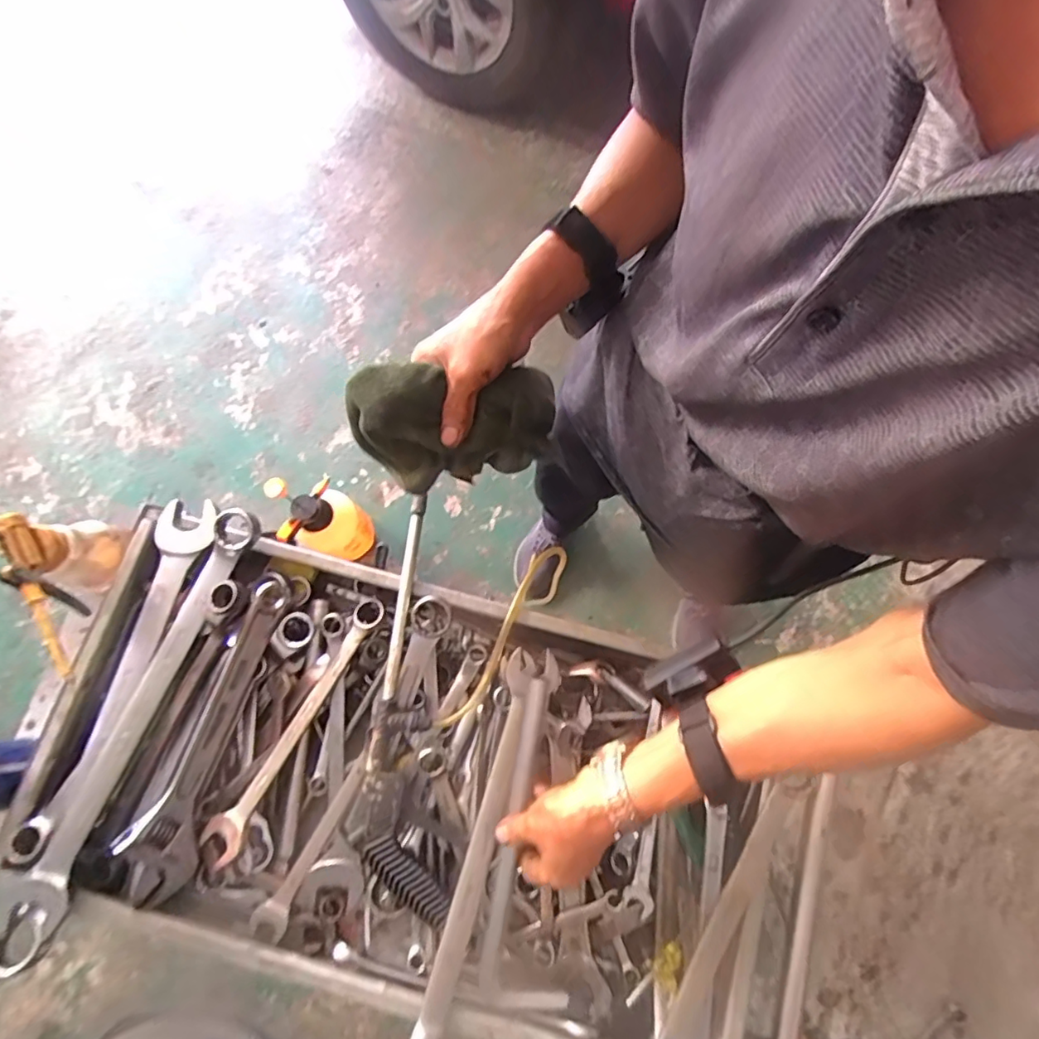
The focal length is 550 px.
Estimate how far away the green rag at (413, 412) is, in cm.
45.0
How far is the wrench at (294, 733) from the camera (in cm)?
52.3
